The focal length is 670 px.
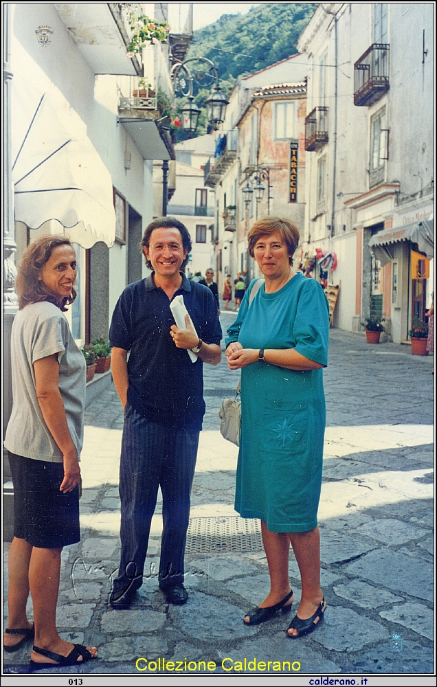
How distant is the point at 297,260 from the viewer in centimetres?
322

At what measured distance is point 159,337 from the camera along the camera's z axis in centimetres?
275

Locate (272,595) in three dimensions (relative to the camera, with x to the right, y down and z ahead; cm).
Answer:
(22, 104, 275)

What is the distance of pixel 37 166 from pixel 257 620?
2.64 m

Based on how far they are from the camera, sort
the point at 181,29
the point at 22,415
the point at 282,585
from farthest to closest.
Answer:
the point at 181,29 → the point at 282,585 → the point at 22,415

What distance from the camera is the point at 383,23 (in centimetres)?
343

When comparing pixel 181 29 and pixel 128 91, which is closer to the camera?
pixel 181 29

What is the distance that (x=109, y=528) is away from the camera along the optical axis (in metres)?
3.77

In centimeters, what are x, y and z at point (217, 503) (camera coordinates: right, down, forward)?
(-1, 103, 430)

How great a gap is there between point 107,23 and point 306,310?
11.8 feet

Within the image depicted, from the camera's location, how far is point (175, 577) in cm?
293

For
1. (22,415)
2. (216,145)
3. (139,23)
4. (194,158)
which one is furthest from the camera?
(194,158)

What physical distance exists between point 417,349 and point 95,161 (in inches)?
356

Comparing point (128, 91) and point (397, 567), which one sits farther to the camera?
point (128, 91)

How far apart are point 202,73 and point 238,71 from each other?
19cm

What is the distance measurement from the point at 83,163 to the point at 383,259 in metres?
11.9

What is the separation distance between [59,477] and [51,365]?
404mm

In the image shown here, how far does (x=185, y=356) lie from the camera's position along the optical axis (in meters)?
2.78

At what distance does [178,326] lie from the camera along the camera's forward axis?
2643 mm

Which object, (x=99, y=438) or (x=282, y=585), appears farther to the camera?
(x=99, y=438)

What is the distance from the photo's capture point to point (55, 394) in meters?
2.26

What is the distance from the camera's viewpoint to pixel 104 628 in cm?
259

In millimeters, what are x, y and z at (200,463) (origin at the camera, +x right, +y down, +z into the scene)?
(-138, 942, 5250)
